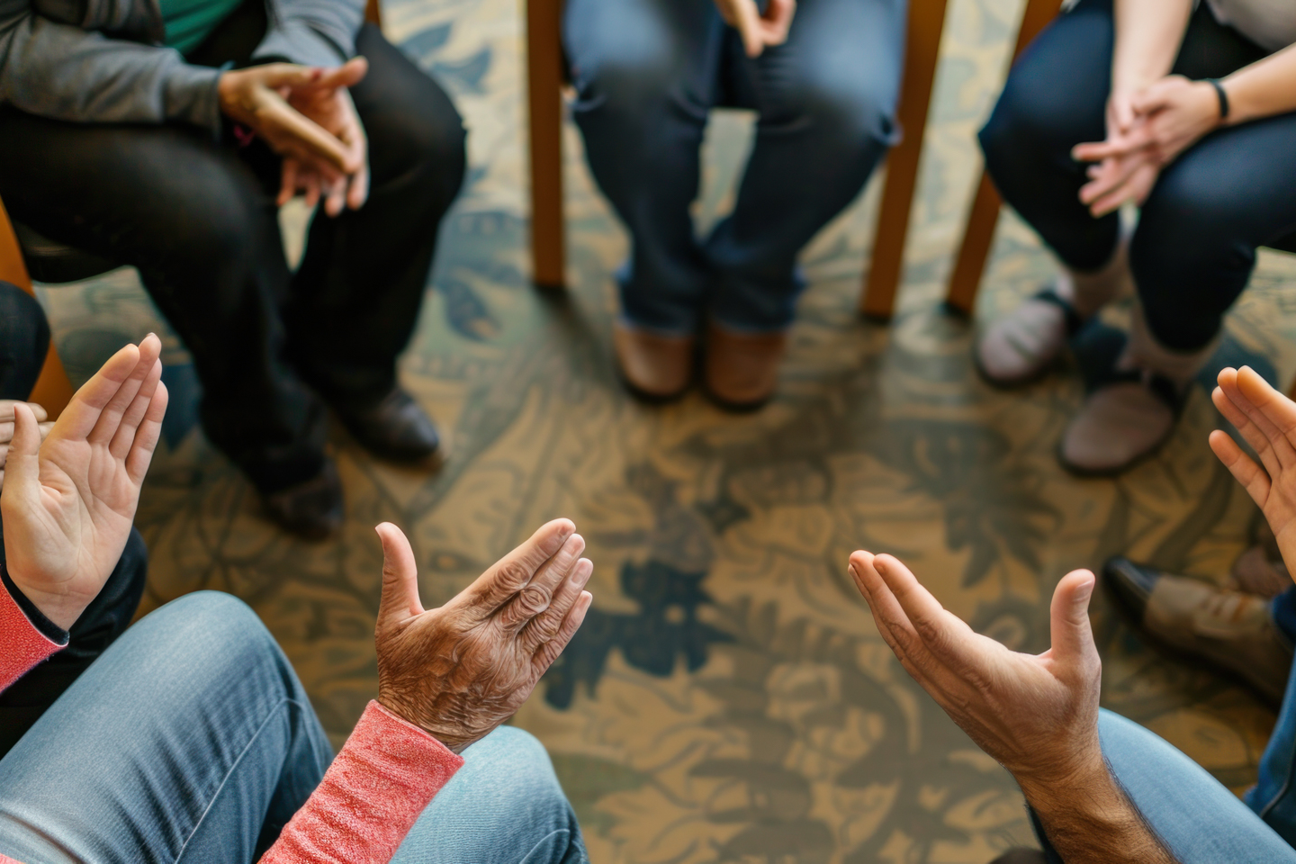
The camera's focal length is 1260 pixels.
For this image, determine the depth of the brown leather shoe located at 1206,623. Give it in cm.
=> It's 124.9 centimetres away.
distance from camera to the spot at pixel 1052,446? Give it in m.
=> About 1.476 metres.
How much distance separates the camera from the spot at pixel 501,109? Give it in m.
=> It's about 1.767 metres away.
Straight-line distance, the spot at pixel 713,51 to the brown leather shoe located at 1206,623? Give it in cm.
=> Close to 77.8 centimetres.
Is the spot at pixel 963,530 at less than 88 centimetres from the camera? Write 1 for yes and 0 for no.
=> 0
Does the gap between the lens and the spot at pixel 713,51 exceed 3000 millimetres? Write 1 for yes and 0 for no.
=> 0
